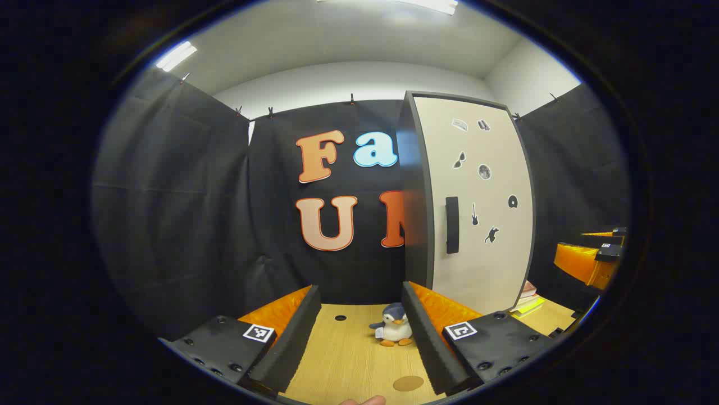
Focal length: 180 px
**Question:** What distance is the spot at (226,180) from the camera at? Answer in mm.
**Answer:** The camera is 779 millimetres from the spot at (226,180).

**Question:** Say the depth of the spot at (409,134). Answer in mm.
**Answer:** Approximately 500 millimetres.

**Question:** Is the spot at (363,127) less than 1800 millimetres out from the lens? Write 1 for yes and 0 for no.
**Answer:** 1

**Question:** Which is the more distant of the spot at (488,298) and the spot at (477,88)?
**Answer:** I think the spot at (477,88).

